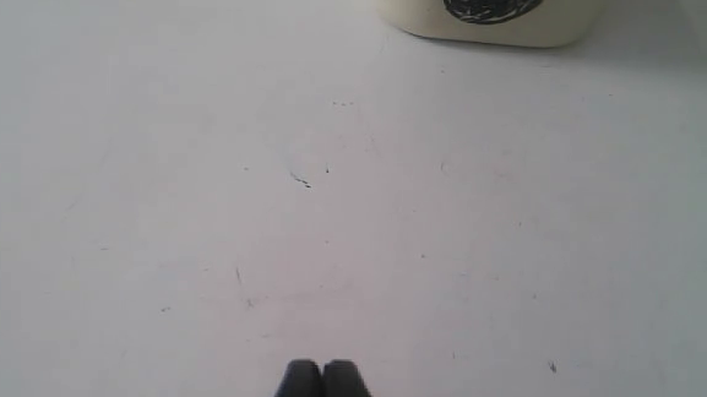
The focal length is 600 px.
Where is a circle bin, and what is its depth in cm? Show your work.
Pixel: (493, 6)
Edges: (380, 11), (599, 11)
Apparent size = 599 - 380 = 219 px
Real size ≈ 14.0 cm
Distance from the camera = focal length × real size / apparent size = 600 × 14.0 / 219 = 38.4 cm
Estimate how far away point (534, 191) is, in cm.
31.9
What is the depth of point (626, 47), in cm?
42.0
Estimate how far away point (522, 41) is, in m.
0.398
